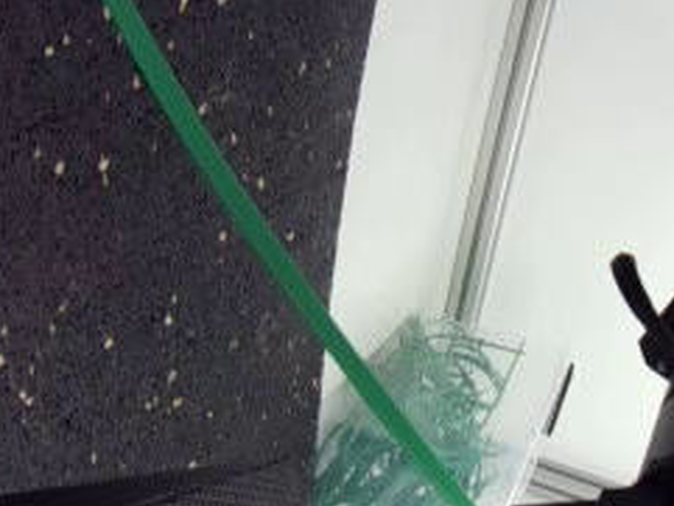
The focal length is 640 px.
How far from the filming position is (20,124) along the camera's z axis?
190mm

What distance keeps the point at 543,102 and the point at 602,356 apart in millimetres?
338

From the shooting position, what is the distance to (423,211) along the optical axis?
61.8 centimetres

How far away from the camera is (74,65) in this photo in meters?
0.202

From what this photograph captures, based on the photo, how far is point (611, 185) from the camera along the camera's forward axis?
2.281 feet

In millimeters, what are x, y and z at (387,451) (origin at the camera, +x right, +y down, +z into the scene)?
(37, 158, 490)

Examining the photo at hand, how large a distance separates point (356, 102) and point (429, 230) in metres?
0.281

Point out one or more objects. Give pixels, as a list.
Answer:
- transparent bin (429, 409)

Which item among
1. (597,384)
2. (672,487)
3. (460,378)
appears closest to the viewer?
(672,487)

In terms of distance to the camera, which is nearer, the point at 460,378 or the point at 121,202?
the point at 121,202

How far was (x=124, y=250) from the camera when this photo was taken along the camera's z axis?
0.255 metres

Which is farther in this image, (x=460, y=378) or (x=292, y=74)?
(x=460, y=378)

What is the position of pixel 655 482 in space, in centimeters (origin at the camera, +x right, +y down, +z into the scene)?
(10.9, 8.1, 19.2)

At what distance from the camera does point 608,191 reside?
69.9 centimetres

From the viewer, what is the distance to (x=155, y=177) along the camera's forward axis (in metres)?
0.259

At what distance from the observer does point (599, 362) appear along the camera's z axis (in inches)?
30.27

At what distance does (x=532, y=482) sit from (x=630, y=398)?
18.9 centimetres

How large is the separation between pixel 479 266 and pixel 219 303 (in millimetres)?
503
